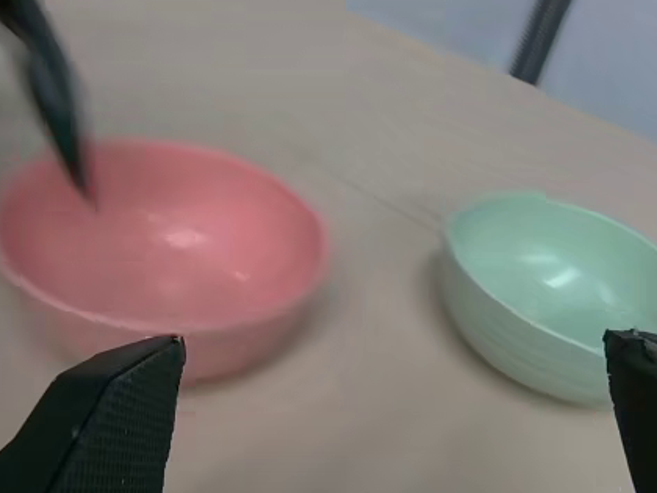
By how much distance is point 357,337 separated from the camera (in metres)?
0.287

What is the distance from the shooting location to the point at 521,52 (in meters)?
0.948

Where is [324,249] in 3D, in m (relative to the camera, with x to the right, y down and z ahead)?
(-0.002, 0.002, 0.271)

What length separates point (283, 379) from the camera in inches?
10.10

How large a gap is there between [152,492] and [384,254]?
274 millimetres

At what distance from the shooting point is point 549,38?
928mm

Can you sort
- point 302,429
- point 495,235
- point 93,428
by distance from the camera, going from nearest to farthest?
point 93,428
point 302,429
point 495,235

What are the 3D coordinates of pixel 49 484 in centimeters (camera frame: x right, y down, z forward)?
(-2.7, 2.3, 5.9)

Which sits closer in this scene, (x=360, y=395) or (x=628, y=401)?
(x=628, y=401)

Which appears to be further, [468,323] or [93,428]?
[468,323]

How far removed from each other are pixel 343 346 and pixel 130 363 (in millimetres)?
203

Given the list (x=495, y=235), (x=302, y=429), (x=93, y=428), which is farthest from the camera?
(x=495, y=235)

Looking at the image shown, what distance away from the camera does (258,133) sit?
0.449 metres

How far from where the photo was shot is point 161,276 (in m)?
0.283

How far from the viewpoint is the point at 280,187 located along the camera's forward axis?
30.4 centimetres

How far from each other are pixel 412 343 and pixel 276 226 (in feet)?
0.286

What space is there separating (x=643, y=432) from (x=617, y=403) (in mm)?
10

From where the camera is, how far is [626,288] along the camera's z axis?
32.2cm

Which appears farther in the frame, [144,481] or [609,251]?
[609,251]

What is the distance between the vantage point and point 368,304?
0.307 m

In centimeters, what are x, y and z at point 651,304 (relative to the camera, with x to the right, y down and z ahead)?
(16.5, 3.0, 31.0)

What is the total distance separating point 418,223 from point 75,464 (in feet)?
1.123

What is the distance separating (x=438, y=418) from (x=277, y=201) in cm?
12.8
